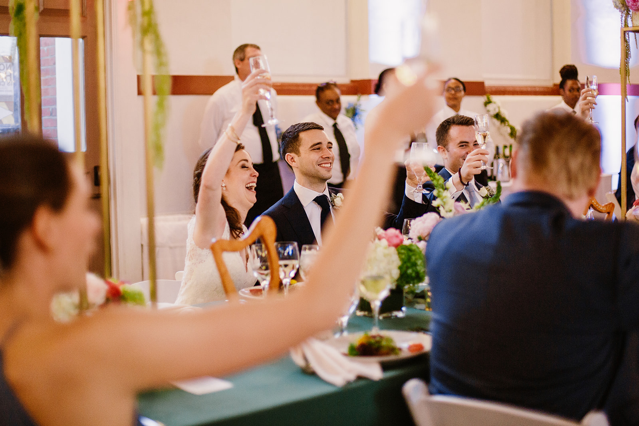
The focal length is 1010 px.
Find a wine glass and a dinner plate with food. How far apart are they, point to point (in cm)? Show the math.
Wine glass: at (266, 74), depth ≈ 324.7 cm
Dinner plate with food: at (383, 345), depth ≈ 250.0 cm
Offset in the image plane ≈ 84.0 cm
Depth offset = 324.7 - 250.0 = 74.7 cm
Straight-line distance = sqrt(offset in the image plane^2 + depth offset^2) = sqrt(84.0^2 + 74.7^2) = 112.4 cm
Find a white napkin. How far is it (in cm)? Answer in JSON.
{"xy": [332, 363], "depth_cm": 237.7}
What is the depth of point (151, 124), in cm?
215.6
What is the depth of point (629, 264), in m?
2.231
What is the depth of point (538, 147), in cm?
243.7
